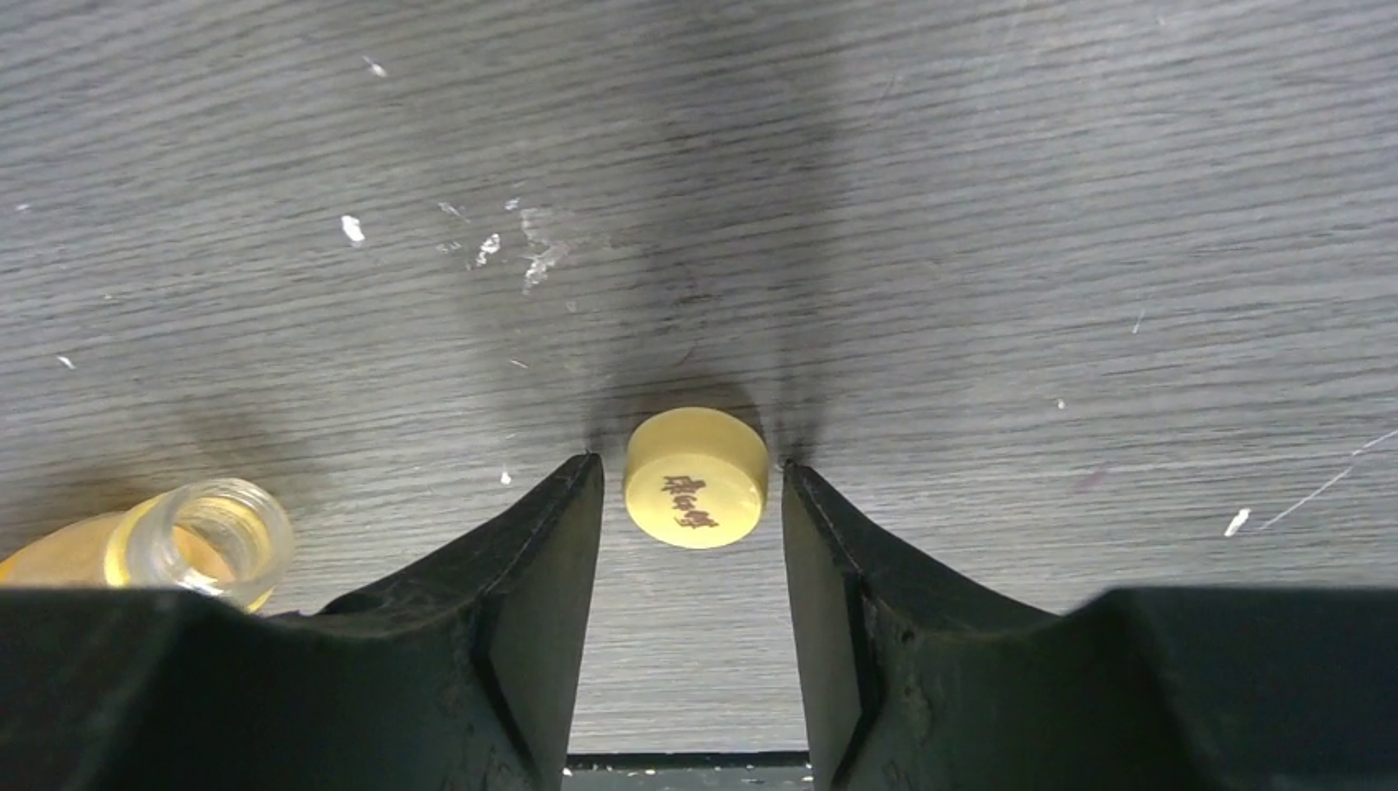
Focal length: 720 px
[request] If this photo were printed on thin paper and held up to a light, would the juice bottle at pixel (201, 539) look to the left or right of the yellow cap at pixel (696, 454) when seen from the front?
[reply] Left.
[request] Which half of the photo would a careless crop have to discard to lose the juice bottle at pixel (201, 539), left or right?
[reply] Left.
